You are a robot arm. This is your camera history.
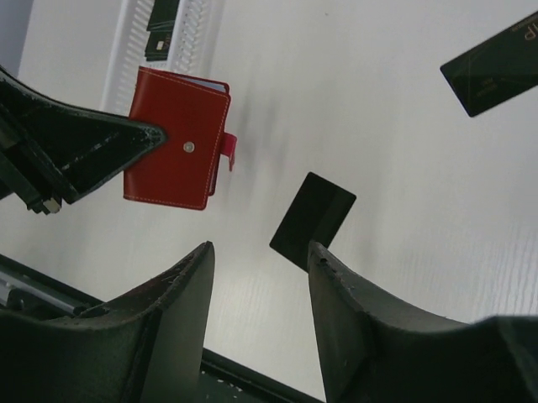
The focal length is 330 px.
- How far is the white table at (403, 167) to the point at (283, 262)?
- 5.5 inches
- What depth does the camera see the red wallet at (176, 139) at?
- 10.5 inches
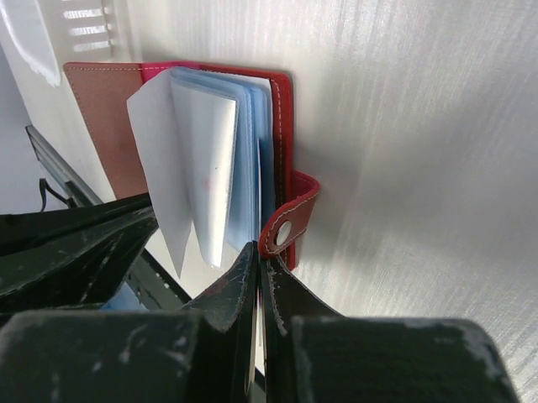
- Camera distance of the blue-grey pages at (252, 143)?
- 5.6 inches
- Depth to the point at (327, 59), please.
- 4.6 inches
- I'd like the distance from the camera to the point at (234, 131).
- 5.5 inches
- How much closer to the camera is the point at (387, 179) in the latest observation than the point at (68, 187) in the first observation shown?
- 4.4 inches
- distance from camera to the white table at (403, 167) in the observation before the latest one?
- 11.1 inches
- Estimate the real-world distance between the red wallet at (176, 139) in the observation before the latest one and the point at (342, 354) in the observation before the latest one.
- 8.8 inches
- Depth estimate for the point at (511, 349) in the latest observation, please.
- 4.3 inches
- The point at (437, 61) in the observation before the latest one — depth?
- 11.0 inches
